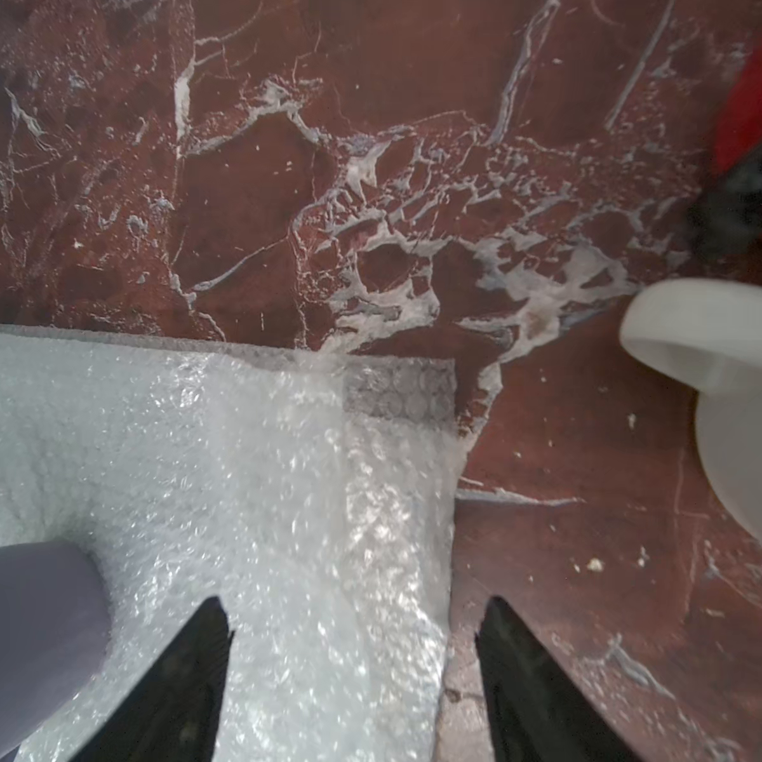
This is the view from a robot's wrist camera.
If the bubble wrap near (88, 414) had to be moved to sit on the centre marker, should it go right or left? right
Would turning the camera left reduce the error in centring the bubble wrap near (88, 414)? yes
